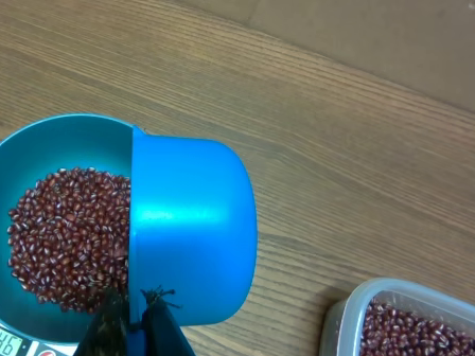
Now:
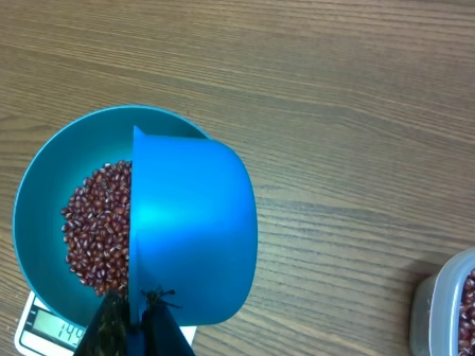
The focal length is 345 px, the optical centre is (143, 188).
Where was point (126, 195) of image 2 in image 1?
[79, 202]
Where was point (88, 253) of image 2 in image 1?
[33, 258]
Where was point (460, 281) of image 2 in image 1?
[364, 306]
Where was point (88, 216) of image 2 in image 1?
[37, 220]
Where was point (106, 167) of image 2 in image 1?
[61, 173]
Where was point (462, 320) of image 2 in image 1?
[361, 340]
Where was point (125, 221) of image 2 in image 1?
[78, 228]
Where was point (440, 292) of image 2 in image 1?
[348, 316]
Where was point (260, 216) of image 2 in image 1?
hidden
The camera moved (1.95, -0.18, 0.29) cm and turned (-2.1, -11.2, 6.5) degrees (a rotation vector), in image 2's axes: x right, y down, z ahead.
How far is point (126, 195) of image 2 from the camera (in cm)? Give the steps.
In image 1: (79, 202)
Lens distortion: small
Corrected for the turn = (79, 202) rotated by (2.1, 11.2, -6.5) degrees = (148, 192)
Disparity in x = 148 - 126 = 22 px
Pixels from centre = 148 - 143 = 5 px
Depth = (focal length × move right - pixels from centre × move ahead) / disparity = (345 × 1.95 - 5 × 0.29) / 22 = (672.75 - 1.45) / 22 = 671.3 / 22 = 30.5 cm
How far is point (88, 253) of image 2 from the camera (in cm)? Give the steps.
In image 1: (33, 258)
Lens distortion: small
Corrected for the turn = (33, 258) rotated by (2.1, 11.2, -6.5) degrees = (112, 250)
Disparity in x = 112 - 88 = 24 px
Pixels from centre = 112 - 143 = -31 px
Depth = (focal length × move right - pixels from centre × move ahead) / disparity = (345 × 1.95 - (-31) × 0.29) / 24 = (672.75 - (-8.99)) / 24 = 681.74 / 24 = 28.4 cm
